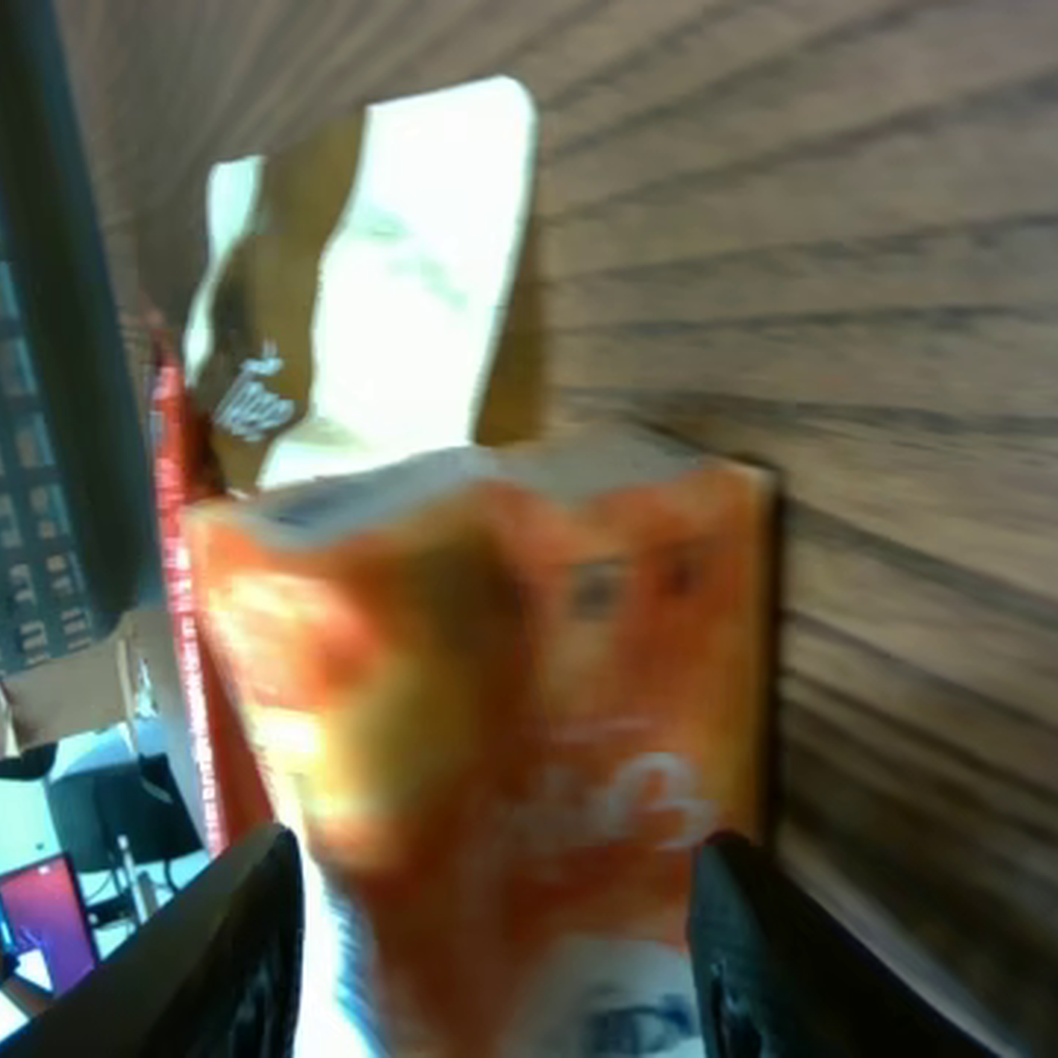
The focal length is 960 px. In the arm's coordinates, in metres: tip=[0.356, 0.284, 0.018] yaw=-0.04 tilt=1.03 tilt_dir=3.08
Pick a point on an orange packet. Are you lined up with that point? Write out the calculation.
Orange packet: at (486, 606)
Going straight down, the gripper lands at: (504, 874)
Gap right in the image ≈ 0.000 m
Gap up in the image ≈ 0.030 m
Image right, in the arm's axes = (cos(yaw), sin(yaw)) = (cos(-0.04), sin(-0.04)) = (0.999, -0.040)
Image up, in the arm's axes = (-sin(yaw), cos(yaw)) = (0.040, 0.999)
Move = gap right × image right + gap up × image up = 0.000 × (0.999, -0.040) + 0.030 × (0.040, 0.999) = (0.001, 0.030) m
Goal = tip + move = (0.356, 0.284) + (0.001, 0.030) = (0.357, 0.314) m
Length of the move = √(0.001² + 0.030²) = 0.030 m
Lined up (within 0.02 m)? 0.030 ≥ 0.02, so no
